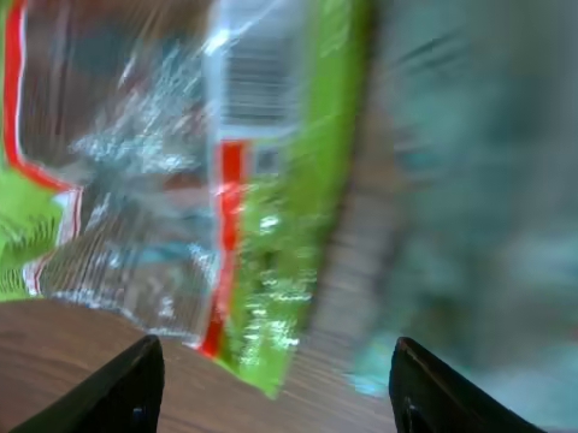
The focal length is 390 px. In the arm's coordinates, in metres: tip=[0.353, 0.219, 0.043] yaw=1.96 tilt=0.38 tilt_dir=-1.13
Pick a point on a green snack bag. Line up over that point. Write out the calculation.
Green snack bag: at (137, 120)
Going straight down, the gripper lands at: (330, 252)
Gap right in the image ≈ -0.053 m
Gap up in the image ≈ 0.048 m
Image right, in the arm's axes = (cos(yaw), sin(yaw)) = (cos(1.96), sin(1.96)) = (-0.379, 0.925)
Image up, in the arm's axes = (-sin(yaw), cos(yaw)) = (-0.925, -0.379)
Move = gap right · image right + gap up · image up = -0.053 · (-0.379, 0.925) + 0.048 · (-0.925, -0.379) = (-0.024, -0.067) m
New position = tip + move = (0.353, 0.219) + (-0.024, -0.067) = (0.329, 0.152) m
Distance to move = √((-0.024)² + (-0.067)²) = 0.071 m
Lined up already (within 0.02 m)? 0.071 ≥ 0.02, so no
